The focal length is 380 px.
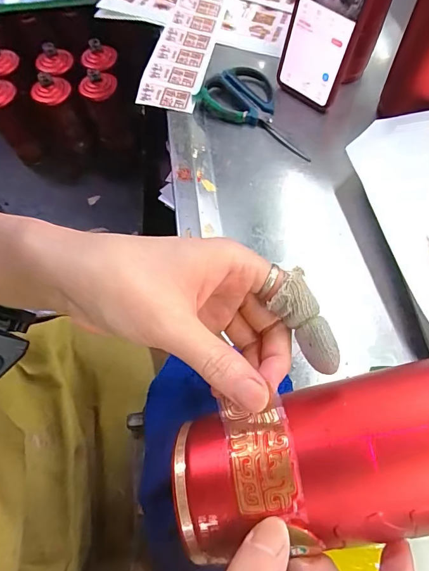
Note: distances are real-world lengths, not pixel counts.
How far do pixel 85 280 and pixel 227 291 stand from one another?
0.236ft

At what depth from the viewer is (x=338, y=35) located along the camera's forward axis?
0.413m

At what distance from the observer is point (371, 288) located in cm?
36.1

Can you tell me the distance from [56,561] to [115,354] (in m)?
0.184

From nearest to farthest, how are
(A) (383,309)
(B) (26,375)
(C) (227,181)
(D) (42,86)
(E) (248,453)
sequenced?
(E) (248,453) < (A) (383,309) < (B) (26,375) < (C) (227,181) < (D) (42,86)

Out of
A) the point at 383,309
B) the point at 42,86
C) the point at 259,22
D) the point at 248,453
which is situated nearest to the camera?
the point at 248,453

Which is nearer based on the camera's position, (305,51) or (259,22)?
(305,51)

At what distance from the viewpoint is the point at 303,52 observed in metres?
0.453

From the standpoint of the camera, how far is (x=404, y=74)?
0.444 metres

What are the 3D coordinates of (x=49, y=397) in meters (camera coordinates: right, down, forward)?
(-0.155, 0.109, 0.375)

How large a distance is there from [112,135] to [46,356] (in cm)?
66.0

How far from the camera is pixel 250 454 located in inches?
7.10

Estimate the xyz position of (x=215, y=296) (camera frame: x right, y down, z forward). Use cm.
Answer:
(0.2, 0.7, 21.6)

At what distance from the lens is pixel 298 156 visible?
1.431 feet

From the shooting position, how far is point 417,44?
0.416 metres

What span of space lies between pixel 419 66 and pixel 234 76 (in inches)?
8.65

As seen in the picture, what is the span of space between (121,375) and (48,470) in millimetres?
104

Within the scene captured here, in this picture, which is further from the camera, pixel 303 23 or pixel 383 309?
pixel 303 23

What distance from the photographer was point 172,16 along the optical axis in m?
0.552

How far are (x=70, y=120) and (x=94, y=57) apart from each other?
0.149 metres

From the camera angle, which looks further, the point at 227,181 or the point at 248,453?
the point at 227,181

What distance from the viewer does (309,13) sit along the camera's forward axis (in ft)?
1.387

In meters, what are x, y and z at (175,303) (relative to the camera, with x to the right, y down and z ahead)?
(-0.018, 0.009, 0.180)
